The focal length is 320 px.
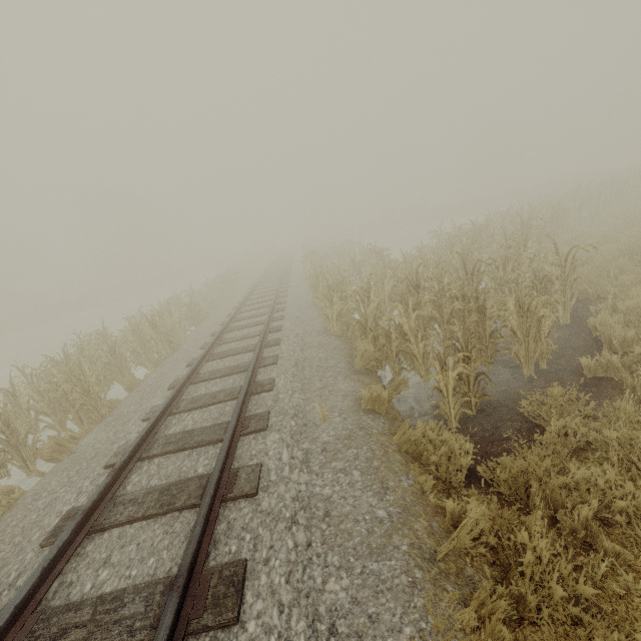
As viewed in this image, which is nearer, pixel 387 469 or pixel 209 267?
pixel 387 469

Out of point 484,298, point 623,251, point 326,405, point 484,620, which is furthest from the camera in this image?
point 623,251

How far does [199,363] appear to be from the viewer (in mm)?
7977

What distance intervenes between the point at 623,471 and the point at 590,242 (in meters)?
11.6

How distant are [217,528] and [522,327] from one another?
5.41 meters

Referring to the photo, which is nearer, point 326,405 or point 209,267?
point 326,405

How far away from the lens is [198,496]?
3.74 meters

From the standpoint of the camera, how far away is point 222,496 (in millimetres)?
3639

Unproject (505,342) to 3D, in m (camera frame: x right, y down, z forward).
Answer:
(3.35, 0.39, 5.81)

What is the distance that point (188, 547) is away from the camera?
114 inches

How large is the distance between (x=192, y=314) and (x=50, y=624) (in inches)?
509

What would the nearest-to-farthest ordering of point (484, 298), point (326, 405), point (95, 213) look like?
point (326, 405) → point (484, 298) → point (95, 213)

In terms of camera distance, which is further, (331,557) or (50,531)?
(50,531)

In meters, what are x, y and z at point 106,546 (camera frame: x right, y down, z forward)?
(-2.28, 2.41, 3.42)

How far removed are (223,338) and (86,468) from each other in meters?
5.34

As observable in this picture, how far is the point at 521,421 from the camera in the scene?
4758mm

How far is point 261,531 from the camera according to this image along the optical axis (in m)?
3.17
